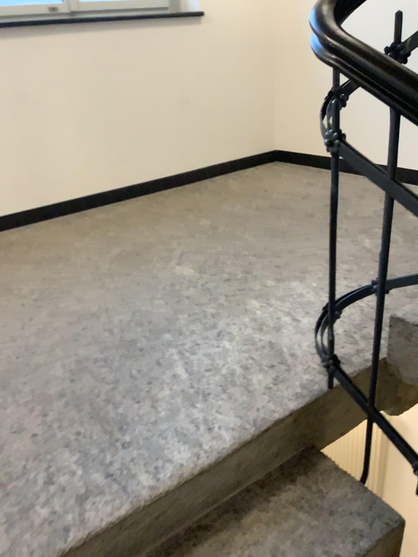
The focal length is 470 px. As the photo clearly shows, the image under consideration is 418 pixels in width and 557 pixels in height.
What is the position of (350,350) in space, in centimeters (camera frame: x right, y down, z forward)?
(46, 25, 150)

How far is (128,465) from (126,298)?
0.87m

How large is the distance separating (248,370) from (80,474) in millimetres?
544

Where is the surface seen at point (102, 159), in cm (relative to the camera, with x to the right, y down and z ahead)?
(-69, -74, 304)

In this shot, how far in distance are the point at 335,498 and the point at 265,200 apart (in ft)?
6.66

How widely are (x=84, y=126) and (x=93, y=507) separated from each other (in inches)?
95.2

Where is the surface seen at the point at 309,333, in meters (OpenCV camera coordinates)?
(0.34, 0.20, 1.56)

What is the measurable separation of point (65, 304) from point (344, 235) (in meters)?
1.28

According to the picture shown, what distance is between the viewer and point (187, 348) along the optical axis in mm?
1522

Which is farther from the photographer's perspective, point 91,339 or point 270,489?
point 91,339

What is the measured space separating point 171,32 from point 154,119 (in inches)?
21.7

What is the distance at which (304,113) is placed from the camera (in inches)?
136

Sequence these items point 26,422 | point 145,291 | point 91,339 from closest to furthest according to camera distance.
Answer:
point 26,422 → point 91,339 → point 145,291

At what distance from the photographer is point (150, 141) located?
319 centimetres

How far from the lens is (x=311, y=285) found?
1.84 m

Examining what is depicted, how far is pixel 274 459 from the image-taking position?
124cm

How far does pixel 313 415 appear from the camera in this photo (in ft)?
4.25

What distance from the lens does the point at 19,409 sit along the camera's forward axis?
52.2 inches

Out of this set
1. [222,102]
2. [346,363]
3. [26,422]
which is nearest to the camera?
[26,422]

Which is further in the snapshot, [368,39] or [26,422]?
[368,39]

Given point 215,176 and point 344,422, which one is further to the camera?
point 215,176

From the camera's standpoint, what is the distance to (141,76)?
301cm

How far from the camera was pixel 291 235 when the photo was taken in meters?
2.34
